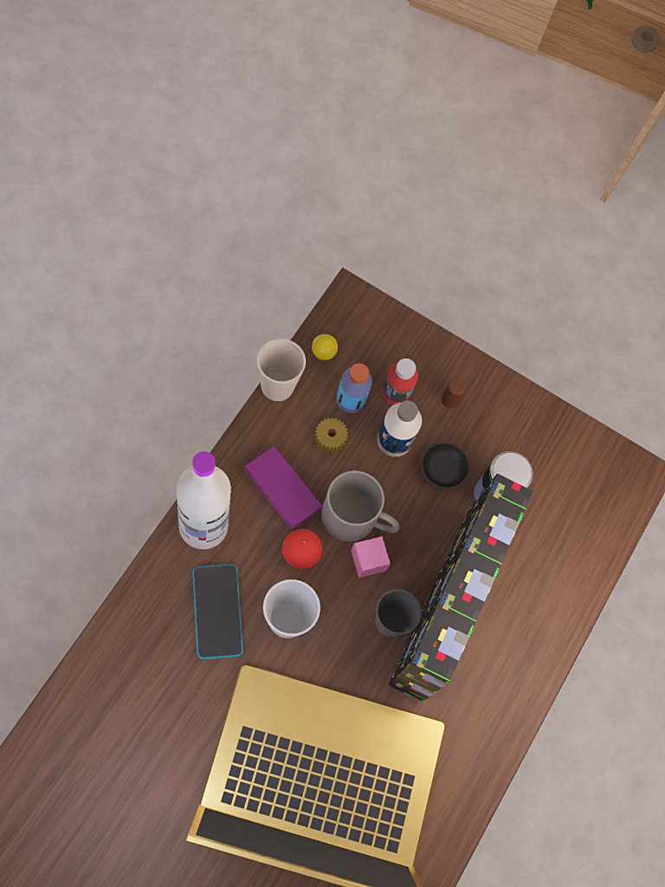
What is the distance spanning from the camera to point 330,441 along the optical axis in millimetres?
1842

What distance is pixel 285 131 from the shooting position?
2798 mm

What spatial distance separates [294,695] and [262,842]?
0.244m

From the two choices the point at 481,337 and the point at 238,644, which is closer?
the point at 238,644

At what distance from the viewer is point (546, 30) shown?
9.765 feet

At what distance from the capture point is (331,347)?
1.877 m

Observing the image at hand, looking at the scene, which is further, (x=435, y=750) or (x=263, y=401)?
(x=263, y=401)

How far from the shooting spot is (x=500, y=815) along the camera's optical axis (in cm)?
229.5

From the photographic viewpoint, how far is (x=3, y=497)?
2.410m

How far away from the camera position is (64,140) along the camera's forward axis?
2.723 meters

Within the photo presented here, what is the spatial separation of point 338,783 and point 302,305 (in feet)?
4.165

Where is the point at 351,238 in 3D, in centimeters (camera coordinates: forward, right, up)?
(271.5, 4.4, 48.4)

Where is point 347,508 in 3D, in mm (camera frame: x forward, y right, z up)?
(1821, 24, -104)

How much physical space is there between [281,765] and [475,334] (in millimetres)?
1293

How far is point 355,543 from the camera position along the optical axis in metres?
1.758

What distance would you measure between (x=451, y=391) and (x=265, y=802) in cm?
69.3

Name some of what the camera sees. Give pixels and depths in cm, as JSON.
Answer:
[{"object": "bottle", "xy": [203, 502], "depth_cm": 158.6}]

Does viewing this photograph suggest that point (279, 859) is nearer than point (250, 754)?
Yes
